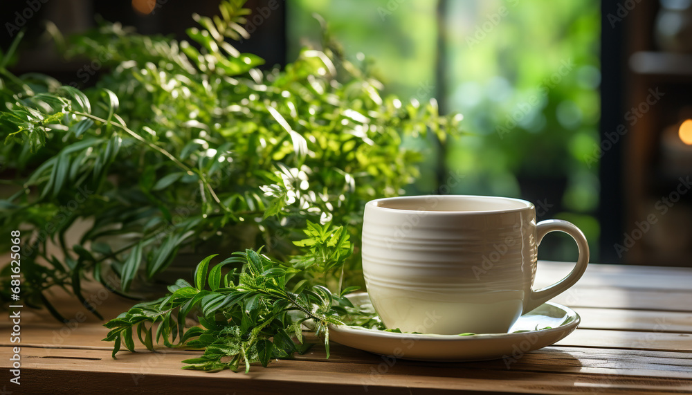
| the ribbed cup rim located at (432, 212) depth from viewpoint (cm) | 48.2 |
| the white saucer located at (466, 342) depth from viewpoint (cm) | 47.5 |
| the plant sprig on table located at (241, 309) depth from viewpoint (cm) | 49.7 |
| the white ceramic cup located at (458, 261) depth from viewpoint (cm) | 48.1 |
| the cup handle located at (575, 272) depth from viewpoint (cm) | 52.7 |
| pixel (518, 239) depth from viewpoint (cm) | 49.5 |
